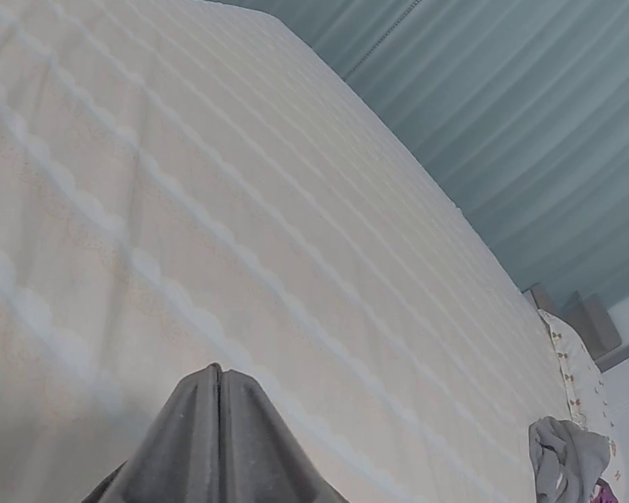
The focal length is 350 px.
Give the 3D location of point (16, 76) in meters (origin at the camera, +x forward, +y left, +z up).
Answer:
(0.182, 0.225, 0.133)

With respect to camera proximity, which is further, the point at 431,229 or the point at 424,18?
the point at 424,18

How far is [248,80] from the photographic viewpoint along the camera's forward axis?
1.624 ft

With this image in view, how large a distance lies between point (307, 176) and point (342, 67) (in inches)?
42.87

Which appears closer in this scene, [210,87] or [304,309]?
[304,309]

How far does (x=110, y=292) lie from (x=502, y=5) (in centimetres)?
152.5

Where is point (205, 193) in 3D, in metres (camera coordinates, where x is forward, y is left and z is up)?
(0.284, 0.092, 0.049)

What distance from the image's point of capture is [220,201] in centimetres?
29.3

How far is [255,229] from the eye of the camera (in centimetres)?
31.0

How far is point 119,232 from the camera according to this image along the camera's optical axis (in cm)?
20.0

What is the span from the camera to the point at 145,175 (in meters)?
0.241

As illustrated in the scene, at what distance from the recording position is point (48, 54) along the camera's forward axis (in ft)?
0.710

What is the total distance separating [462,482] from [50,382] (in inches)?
16.18

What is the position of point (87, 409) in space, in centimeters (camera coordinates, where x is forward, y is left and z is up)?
(13.9, 10.3, -8.1)

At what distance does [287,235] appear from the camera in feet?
1.119

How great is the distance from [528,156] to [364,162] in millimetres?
1052

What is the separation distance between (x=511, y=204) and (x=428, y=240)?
100.6 cm

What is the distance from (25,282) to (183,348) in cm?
9.8

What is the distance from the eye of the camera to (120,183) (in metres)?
0.218

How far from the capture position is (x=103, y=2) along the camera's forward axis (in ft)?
1.070

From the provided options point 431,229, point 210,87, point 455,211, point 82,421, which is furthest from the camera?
point 455,211

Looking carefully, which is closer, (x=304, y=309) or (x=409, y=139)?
(x=304, y=309)

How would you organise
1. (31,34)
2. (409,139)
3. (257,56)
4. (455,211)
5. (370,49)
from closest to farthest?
(31,34) → (257,56) → (455,211) → (370,49) → (409,139)
